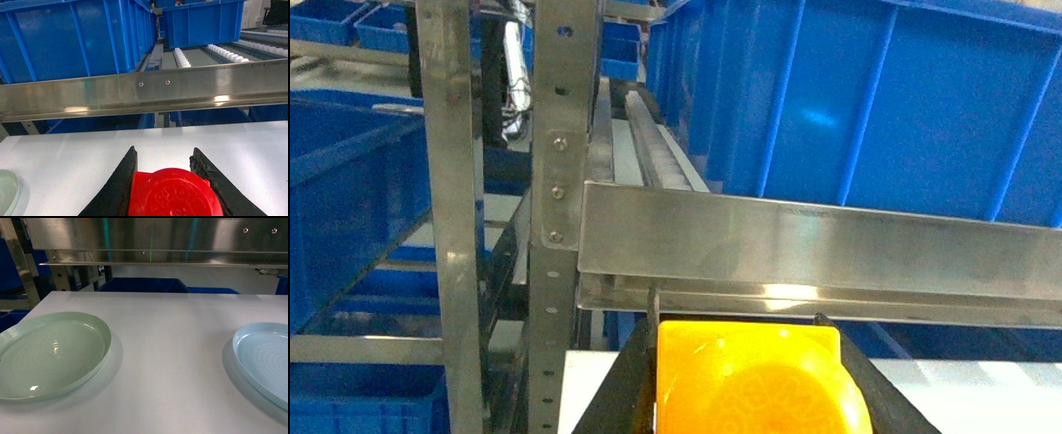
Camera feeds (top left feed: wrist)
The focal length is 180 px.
the red block at (173, 194) camera distance: 6.3 cm.
closer one (the point at (126, 105), the point at (157, 197)): The point at (157, 197).
range to the point at (153, 34): 86.9 cm.
lens-to-point at (107, 200) distance: 6.2 cm.
distance between the point at (11, 41) and the red block at (173, 194): 44.1 cm.
the point at (257, 185) z distance from camera: 33.8 cm.
sensor-to-point at (11, 41) distance: 35.8 cm.
camera range to the point at (205, 67): 35.3 cm.
